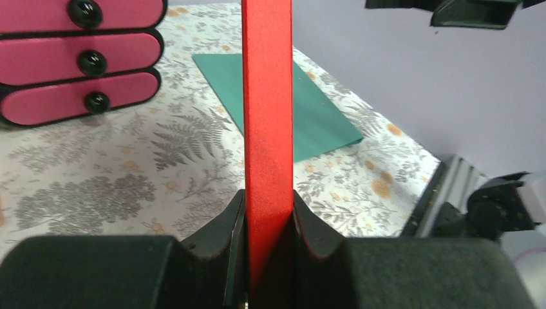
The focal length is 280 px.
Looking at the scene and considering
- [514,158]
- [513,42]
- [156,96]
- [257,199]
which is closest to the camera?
[257,199]

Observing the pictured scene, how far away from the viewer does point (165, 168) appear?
370 mm

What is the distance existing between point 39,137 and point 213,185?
0.715ft

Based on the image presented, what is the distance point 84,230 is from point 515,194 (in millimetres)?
512

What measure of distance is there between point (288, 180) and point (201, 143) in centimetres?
33.5

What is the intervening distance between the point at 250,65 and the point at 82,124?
0.367 metres

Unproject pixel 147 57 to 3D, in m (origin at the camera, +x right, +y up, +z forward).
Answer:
(-0.172, 0.136, 0.374)

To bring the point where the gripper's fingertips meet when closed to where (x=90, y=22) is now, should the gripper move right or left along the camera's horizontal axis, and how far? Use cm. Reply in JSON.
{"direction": "left", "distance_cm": 18.3}

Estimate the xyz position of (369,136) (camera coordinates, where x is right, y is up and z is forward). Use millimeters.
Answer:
(204, 45, 596)

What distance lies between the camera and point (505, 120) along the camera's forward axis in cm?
60.1

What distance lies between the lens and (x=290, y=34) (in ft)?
0.336

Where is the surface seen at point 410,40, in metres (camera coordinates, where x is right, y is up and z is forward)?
(0.322, 0.277, 0.649)

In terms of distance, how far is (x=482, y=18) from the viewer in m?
0.262

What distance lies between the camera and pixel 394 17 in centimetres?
64.9

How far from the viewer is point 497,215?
360 millimetres

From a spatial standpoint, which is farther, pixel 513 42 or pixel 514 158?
pixel 514 158

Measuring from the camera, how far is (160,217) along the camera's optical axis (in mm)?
324

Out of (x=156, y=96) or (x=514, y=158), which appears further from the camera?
(x=514, y=158)

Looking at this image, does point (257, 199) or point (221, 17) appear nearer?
point (257, 199)

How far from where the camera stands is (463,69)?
611 millimetres

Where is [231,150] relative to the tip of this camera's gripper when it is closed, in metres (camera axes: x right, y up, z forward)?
(-0.064, 0.029, 0.282)

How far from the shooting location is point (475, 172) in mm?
658

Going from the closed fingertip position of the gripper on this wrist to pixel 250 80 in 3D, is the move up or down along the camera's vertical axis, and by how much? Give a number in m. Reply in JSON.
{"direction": "up", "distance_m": 0.046}

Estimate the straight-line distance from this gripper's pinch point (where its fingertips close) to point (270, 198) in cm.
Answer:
4.6

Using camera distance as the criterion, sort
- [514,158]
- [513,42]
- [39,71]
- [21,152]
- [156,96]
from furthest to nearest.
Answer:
[514,158]
[513,42]
[156,96]
[21,152]
[39,71]

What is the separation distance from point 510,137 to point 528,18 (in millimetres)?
239

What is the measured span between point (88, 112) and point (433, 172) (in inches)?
25.28
